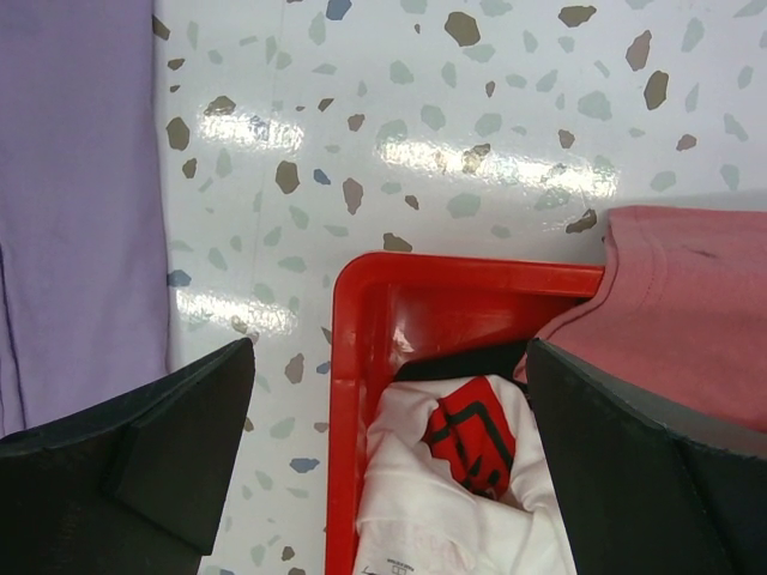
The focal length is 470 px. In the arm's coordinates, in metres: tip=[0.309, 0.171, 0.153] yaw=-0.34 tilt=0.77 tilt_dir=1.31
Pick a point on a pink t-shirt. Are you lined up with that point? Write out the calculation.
Pink t-shirt: pixel (695, 312)
Spot straight below the gripper: (409, 300)
Error right in the picture: about 0.129 m
Error up in the picture: about 0.004 m
Picture right, in the arm's axes = (cos(yaw), sin(yaw)) = (cos(-0.34), sin(-0.34)) = (0.943, -0.333)
Picture up, in the arm's axes = (-sin(yaw), cos(yaw)) = (0.333, 0.943)
Move = error right * picture right + error up * picture up = 0.129 * (0.943, -0.333) + 0.004 * (0.333, 0.943) = (0.123, -0.039) m
Target = tip + move = (0.309, 0.171) + (0.123, -0.039) = (0.432, 0.132) m
Distance to move = sqrt(0.123^2 + (-0.039)^2) = 0.129 m
Lined up (within 0.02 m)? 0.129 >= 0.02, so no
